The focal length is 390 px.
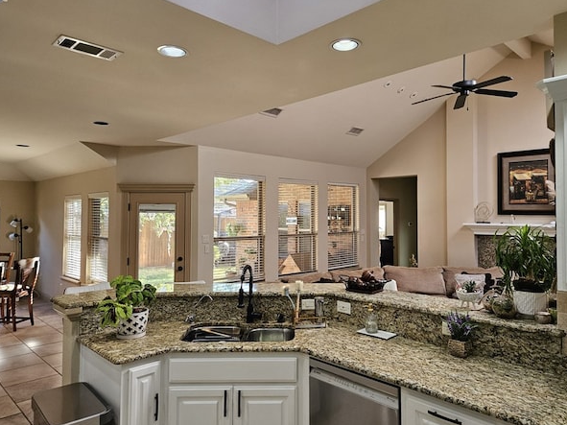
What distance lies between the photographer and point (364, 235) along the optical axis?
837 cm

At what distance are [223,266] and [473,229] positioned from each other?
179 inches

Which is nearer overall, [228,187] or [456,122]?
[228,187]

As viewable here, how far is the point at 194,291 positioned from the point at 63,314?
84 centimetres

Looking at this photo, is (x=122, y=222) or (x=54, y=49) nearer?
(x=54, y=49)

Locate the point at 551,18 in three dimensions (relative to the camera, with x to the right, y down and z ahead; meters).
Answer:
(1.31, -0.95, 1.90)

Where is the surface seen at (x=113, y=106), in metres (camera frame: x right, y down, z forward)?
(-1.53, -0.96, 3.55)

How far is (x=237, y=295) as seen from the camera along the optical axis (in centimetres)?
287

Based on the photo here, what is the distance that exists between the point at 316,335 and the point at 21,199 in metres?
8.47

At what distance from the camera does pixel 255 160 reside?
6.30 metres

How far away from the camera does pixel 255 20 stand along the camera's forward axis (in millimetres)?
2075

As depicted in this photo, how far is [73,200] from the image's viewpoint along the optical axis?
7036mm

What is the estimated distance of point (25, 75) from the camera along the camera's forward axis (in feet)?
9.12

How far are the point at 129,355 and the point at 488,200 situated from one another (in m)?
6.87

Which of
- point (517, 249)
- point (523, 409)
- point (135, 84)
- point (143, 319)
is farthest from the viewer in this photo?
point (135, 84)

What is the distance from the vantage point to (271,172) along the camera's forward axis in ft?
21.4

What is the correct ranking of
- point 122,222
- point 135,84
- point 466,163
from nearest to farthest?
point 135,84 → point 122,222 → point 466,163

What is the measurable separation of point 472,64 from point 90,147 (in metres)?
6.26

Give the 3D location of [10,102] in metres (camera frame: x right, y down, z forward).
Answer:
(-2.43, -0.98, 3.51)

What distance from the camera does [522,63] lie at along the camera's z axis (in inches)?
268

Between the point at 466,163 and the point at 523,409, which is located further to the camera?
the point at 466,163

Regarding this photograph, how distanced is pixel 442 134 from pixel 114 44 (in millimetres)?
6796

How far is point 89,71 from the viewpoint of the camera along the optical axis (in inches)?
105
